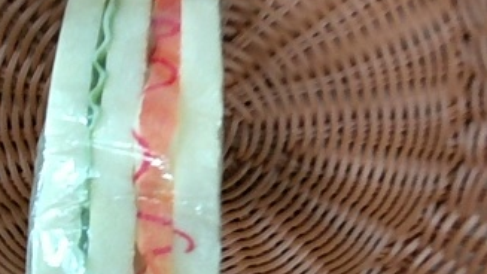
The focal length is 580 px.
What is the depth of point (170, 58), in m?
0.170
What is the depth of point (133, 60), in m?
0.170
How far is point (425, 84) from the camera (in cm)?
21.9
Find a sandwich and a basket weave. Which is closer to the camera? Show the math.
Sandwich: pixel (134, 236), depth ≈ 15.1 cm
Basket weave: pixel (417, 72), depth ≈ 21.6 cm
Comparison: 15.1 < 21.6
Closer: sandwich
